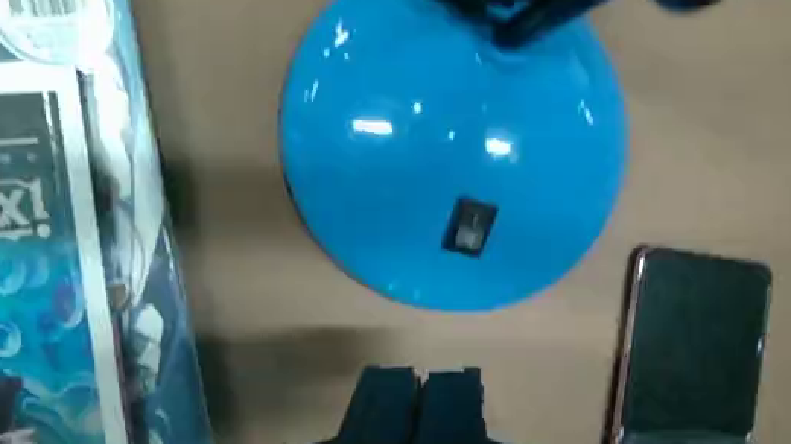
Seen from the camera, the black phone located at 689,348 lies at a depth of 26.1 centimetres.
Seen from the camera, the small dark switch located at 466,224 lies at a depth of 19.9 centimetres.
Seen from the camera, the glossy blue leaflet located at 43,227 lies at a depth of 18.0 centimetres.
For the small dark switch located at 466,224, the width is 1.5 centimetres.
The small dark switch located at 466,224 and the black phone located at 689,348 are 13.1 centimetres apart.
